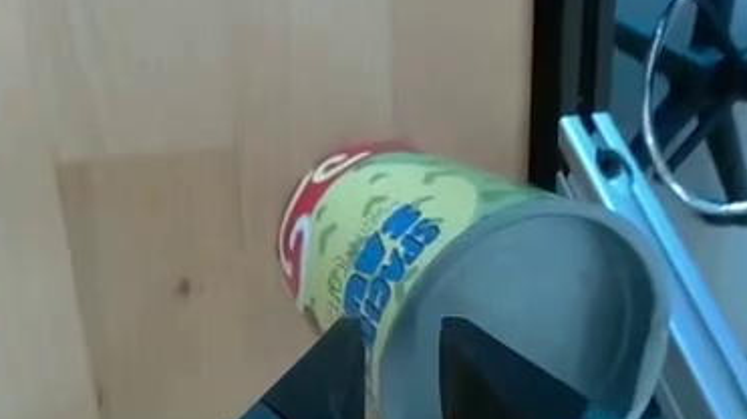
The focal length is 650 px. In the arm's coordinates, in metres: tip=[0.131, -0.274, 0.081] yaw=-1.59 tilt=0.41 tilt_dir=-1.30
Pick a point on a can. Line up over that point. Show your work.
Can: at (423, 242)
Spot straight below the gripper: (339, 302)
Error right in the picture ≈ 0.010 m
Error up in the picture ≈ 0.015 m
Picture right, in the arm's axes = (cos(yaw), sin(yaw)) = (cos(-1.59), sin(-1.59)) = (-0.019, -1.000)
Picture up, in the arm's axes = (-sin(yaw), cos(yaw)) = (1.000, -0.019)
Move = error right × picture right + error up × picture up = 0.010 × (-0.019, -1.000) + 0.015 × (1.000, -0.019) = (0.015, -0.010) m
Goal = tip + move = (0.131, -0.274) + (0.015, -0.010) = (0.146, -0.284) m
Length of the move = √(0.015² + (-0.010)²) = 0.018 m
Already lined up (within 0.02 m)? 0.018 < 0.02, so yes
